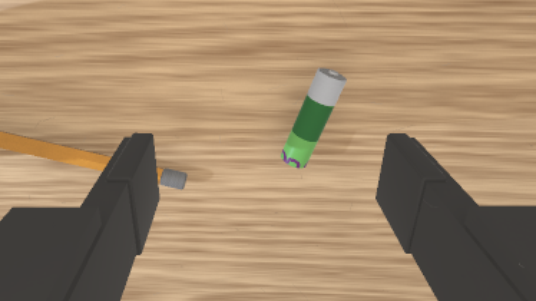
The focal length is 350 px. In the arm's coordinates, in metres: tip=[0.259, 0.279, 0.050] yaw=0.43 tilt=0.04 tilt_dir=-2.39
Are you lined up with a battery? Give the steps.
Battery: pixel (313, 116)
Where the gripper would land: (264, 97)
Gap right in the image ~ 0.023 m
Gap up in the image ~ -0.003 m
Image right, in the arm's axes = (cos(yaw), sin(yaw)) = (cos(0.43), sin(0.43)) = (0.909, 0.417)
Image up, in the arm's axes = (-sin(yaw), cos(yaw)) = (-0.417, 0.909)
Move = gap right * image right + gap up * image up = 0.023 * (0.909, 0.417) + (-0.003) * (-0.417, 0.909) = (0.022, 0.007) m
Target = tip + move = (0.259, 0.279) + (0.022, 0.007) = (0.281, 0.286) m
Distance to move = sqrt(0.022**2 + 0.007**2) = 0.023 m
Lined up (within 0.02 m)? 0.023 >= 0.02, so no
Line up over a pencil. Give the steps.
Pencil: pixel (49, 151)
Where the gripper would land: (264, 97)
Gap right in the image ~ -0.110 m
Gap up in the image ~ -0.029 m
Image right, in the arm's axes = (cos(yaw), sin(yaw)) = (cos(0.43), sin(0.43)) = (0.909, 0.417)
Image up, in the arm's axes = (-sin(yaw), cos(yaw)) = (-0.417, 0.909)
Move = gap right * image right + gap up * image up = -0.110 * (0.909, 0.417) + (-0.029) * (-0.417, 0.909) = (-0.088, -0.072) m
Target = tip + move = (0.259, 0.279) + (-0.088, -0.072) = (0.171, 0.207) m
Distance to move = sqrt((-0.088)**2 + (-0.072)**2) = 0.114 m
Lined up already (within 0.02 m)? 0.114 >= 0.02, so no
